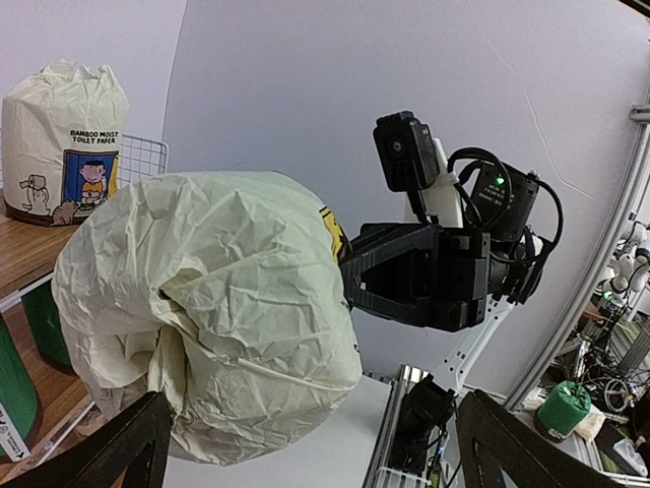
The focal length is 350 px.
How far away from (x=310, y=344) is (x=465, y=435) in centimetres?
5.6

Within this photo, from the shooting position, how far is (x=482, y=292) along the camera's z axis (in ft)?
0.67

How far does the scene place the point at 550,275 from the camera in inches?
23.61

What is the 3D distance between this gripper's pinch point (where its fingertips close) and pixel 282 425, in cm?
1.1

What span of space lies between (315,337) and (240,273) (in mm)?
27

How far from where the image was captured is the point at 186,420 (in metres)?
0.09

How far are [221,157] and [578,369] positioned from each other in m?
2.67

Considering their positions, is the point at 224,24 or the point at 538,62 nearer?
the point at 538,62

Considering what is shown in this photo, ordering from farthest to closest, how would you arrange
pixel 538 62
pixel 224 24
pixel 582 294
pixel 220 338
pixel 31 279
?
pixel 224 24
pixel 582 294
pixel 538 62
pixel 31 279
pixel 220 338

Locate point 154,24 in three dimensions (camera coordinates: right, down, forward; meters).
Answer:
(-0.367, -0.488, 0.633)

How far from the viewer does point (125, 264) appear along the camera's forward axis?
0.09 meters

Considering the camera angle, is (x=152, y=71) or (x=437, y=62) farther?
(x=152, y=71)

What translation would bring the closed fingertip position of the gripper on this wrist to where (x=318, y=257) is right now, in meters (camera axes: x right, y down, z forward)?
(0.001, -0.047, 0.005)

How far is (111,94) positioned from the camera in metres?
0.23

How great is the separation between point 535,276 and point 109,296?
1.847ft

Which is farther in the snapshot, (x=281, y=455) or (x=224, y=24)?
(x=224, y=24)

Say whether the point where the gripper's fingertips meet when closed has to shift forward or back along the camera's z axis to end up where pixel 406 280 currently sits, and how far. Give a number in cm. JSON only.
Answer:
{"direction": "forward", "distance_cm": 11.9}

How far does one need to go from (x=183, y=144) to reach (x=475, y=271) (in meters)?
0.79

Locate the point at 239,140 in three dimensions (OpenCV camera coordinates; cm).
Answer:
(-17.3, -22.1, 75.5)

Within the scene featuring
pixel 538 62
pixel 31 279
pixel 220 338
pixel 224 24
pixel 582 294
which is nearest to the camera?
pixel 220 338

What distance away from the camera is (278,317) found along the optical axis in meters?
0.09

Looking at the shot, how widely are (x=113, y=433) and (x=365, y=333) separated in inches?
30.06

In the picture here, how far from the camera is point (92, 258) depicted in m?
0.09

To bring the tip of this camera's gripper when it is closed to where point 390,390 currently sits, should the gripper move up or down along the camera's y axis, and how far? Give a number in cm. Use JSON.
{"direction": "down", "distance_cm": 29.6}

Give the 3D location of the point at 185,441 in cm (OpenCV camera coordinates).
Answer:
(-4.3, 6.7, 9.6)

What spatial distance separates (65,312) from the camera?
9.2 centimetres

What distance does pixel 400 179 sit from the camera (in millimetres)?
231
